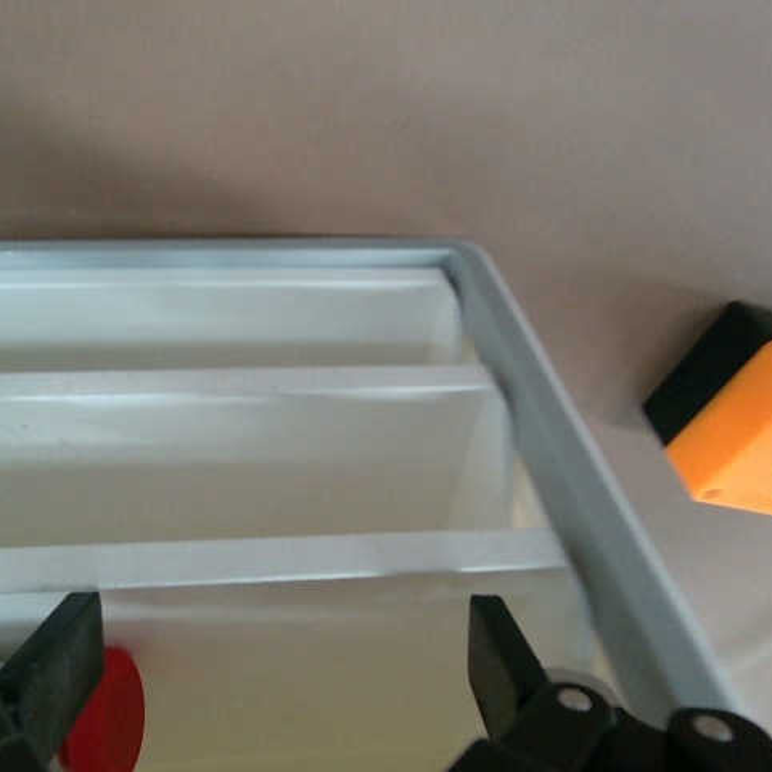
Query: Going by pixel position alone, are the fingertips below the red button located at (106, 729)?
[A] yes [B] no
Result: [B]
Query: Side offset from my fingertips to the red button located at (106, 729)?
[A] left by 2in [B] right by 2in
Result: [A]
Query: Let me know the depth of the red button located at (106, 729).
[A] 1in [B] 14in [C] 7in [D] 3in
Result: [C]
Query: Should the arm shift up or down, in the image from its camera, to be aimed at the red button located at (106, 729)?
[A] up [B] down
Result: [B]
